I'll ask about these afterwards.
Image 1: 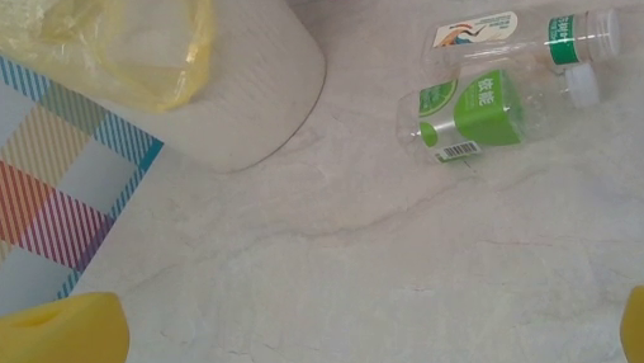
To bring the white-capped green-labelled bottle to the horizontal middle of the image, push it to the left.
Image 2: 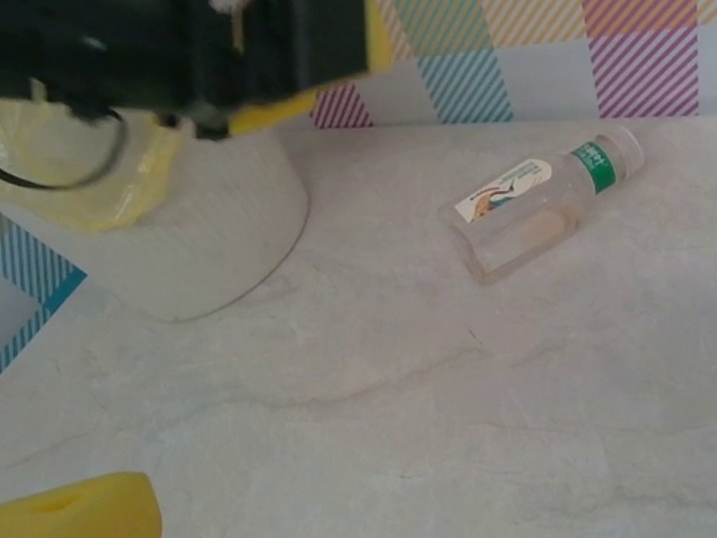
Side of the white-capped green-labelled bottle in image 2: right.
